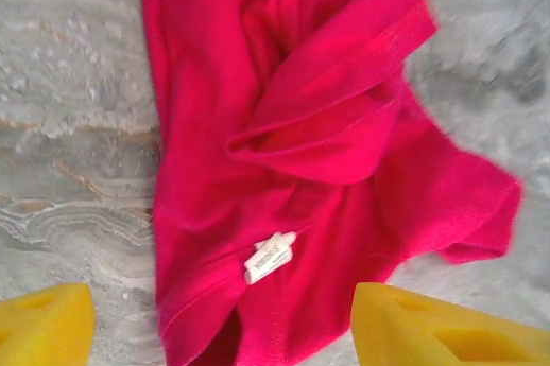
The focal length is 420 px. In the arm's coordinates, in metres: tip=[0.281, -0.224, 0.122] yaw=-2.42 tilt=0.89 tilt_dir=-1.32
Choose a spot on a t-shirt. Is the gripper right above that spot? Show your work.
T-shirt: at (296, 107)
Where the gripper would land: (104, 298)
Gap right in the picture ≈ 0.072 m
Gap up in the picture ≈ 0.086 m
Picture right, in the arm's axes = (cos(yaw), sin(yaw)) = (cos(-2.42), sin(-2.42)) = (-0.751, -0.661)
Picture up, in the arm's axes = (-sin(yaw), cos(yaw)) = (0.661, -0.751)
Move = gap right × picture right + gap up × picture up = 0.072 × (-0.751, -0.661) + 0.086 × (0.661, -0.751) = (0.003, -0.112) m
New position = tip + move = (0.281, -0.224) + (0.003, -0.112) = (0.284, -0.336) m
Length of the move = √(0.003² + (-0.112)²) = 0.112 m
Lined up (within 0.02 m)? 0.112 ≥ 0.02, so no
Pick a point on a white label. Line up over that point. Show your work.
White label: at (270, 259)
Where the gripper would land: (104, 298)
Gap right in the picture ≈ 0.063 m
Gap up in the picture ≈ 0.016 m
Picture right, in the arm's axes = (cos(yaw), sin(yaw)) = (cos(-2.42), sin(-2.42)) = (-0.751, -0.661)
Picture up, in the arm's axes = (-sin(yaw), cos(yaw)) = (0.661, -0.751)
Move = gap right × picture right + gap up × picture up = 0.063 × (-0.751, -0.661) + 0.016 × (0.661, -0.751) = (-0.037, -0.054) m
New position = tip + move = (0.281, -0.224) + (-0.037, -0.054) = (0.244, -0.278) m
Length of the move = √((-0.037)² + (-0.054)²) = 0.065 m
Lined up already (within 0.02 m)? 0.065 ≥ 0.02, so no
